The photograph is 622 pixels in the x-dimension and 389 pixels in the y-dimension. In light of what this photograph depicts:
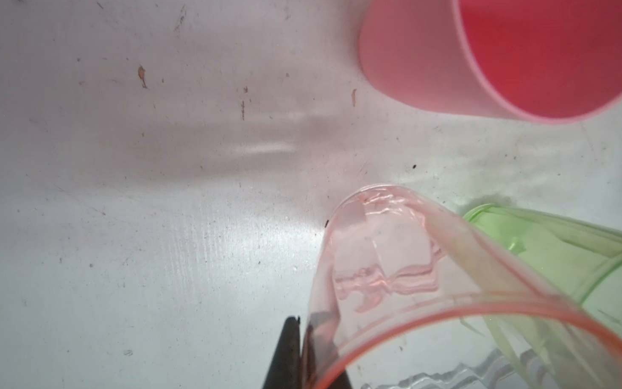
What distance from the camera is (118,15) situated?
5.61 inches

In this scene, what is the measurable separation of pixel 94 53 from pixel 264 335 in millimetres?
194

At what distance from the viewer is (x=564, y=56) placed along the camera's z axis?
4.37 inches

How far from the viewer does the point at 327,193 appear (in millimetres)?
189

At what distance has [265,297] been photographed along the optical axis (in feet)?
0.657

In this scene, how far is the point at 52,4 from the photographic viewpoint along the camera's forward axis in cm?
13.6

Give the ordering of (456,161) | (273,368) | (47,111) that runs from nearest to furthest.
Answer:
(273,368)
(47,111)
(456,161)

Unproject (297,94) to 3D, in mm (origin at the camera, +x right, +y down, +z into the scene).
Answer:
(-8, -57, 169)

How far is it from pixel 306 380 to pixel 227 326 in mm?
145

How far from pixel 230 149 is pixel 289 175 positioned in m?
0.039

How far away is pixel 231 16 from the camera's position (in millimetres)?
152

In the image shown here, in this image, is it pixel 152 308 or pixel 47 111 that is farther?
pixel 152 308

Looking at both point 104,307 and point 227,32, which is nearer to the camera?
point 227,32

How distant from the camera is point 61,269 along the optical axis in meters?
0.171

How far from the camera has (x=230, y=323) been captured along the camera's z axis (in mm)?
201

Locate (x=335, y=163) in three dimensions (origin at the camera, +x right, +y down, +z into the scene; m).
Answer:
(0.016, -0.019, 0.185)

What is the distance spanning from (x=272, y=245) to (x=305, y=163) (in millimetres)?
56
